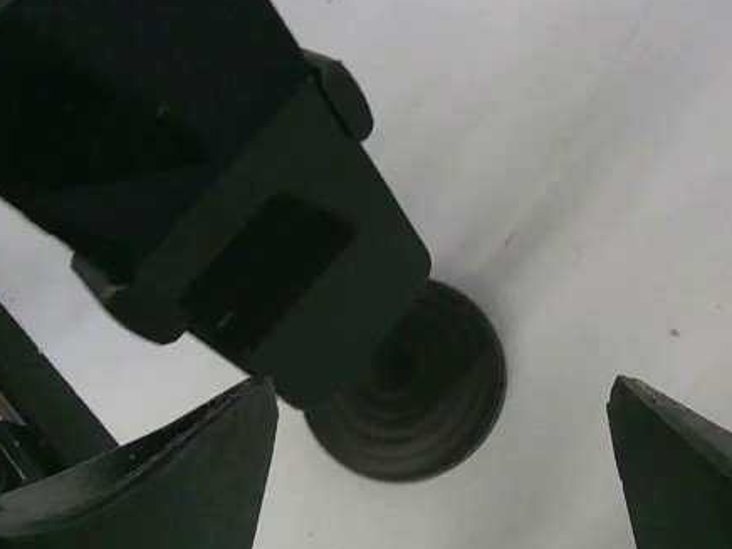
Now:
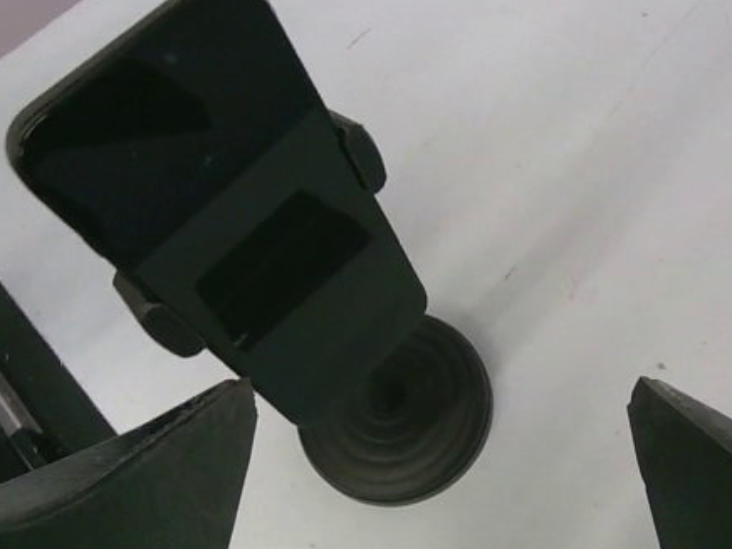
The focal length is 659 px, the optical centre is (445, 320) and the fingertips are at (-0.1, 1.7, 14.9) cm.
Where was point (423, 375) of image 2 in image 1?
[432, 343]
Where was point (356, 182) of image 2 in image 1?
[339, 130]
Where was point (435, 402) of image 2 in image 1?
[445, 372]
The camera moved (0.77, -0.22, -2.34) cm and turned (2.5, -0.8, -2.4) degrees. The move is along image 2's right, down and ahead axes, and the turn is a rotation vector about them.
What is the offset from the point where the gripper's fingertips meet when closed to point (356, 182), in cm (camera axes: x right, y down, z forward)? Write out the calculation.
Same point in image 1: (339, 130)
Lens distortion: small
With the camera's turn undone = (339, 130) rotated by (-2.5, 0.8, 2.4) degrees = (357, 157)
Parallax in y = 157 − 182 = -25 px
Pixels from centre = 157 − 320 = -163 px
Depth = (focal length × move down − pixels from centre × move ahead) / parallax = (659 × (-0.22) − (-163) × (-2.34)) / (-25) = (-144.98 − 381.42) / (-25) = -526.4 / (-25) = 21.1 cm
Right of the camera = (x − centre x) × depth / focal length = (356 − 445) × 21.1 / 659 = -2.8 cm
Down from the camera = (y − centre y) × depth / focal length = (182 − 320) × 21.1 / 659 = -4.4 cm
From the fingertips = (right, down, depth) − fingertips = (-2.8, -4.4, 21.1) − (-0.1, 1.7, 14.9) = (-2.7, -6.1, 6.2) cm
Is that point where the fingertips would close? no
